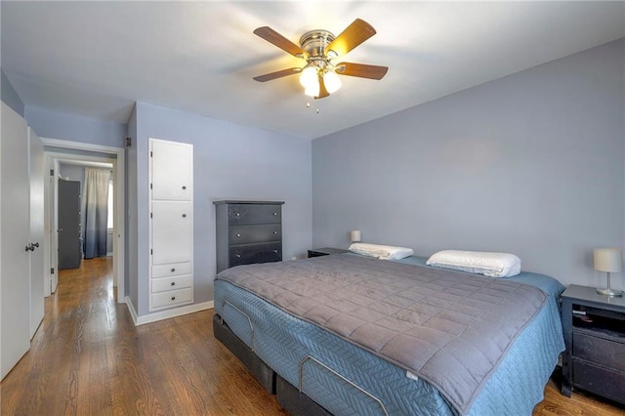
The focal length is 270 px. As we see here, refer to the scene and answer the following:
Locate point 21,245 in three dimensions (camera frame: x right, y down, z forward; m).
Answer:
(-2.58, 0.33, 2.38)

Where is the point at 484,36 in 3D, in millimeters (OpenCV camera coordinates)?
(1260, -1253, 1965)

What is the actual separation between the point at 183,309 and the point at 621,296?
411 centimetres

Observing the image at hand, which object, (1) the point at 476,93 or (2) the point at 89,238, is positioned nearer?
(1) the point at 476,93

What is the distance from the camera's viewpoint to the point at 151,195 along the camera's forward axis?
125 inches

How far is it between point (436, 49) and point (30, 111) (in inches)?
175

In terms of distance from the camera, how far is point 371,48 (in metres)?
2.10

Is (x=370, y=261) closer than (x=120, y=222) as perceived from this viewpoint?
Yes

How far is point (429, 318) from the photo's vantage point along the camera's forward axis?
1363mm

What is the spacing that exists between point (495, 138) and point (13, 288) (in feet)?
14.8

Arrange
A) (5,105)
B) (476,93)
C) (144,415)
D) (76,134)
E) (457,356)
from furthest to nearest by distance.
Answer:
(76,134), (476,93), (5,105), (144,415), (457,356)

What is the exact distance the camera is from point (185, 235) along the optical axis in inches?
135

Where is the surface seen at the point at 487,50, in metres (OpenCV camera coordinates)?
(1.40, -1.26, 2.14)

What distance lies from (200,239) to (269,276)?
1.80m

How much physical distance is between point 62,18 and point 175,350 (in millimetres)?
2678

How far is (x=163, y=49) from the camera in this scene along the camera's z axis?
209cm

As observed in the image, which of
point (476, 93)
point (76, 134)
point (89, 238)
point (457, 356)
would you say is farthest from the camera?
point (89, 238)

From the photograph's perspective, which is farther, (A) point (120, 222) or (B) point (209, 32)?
(A) point (120, 222)

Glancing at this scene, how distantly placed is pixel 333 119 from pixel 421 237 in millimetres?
1983

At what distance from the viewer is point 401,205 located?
3459 mm

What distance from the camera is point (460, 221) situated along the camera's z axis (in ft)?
9.51

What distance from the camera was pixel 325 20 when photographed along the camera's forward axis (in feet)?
5.87

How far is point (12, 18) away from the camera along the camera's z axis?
173 centimetres
